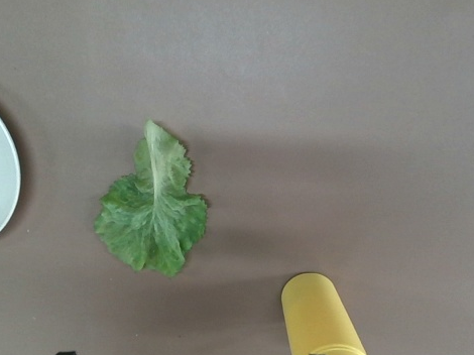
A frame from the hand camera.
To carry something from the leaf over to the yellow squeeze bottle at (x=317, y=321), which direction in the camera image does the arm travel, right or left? Right.
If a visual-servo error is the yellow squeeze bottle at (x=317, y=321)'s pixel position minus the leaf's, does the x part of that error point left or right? Right.
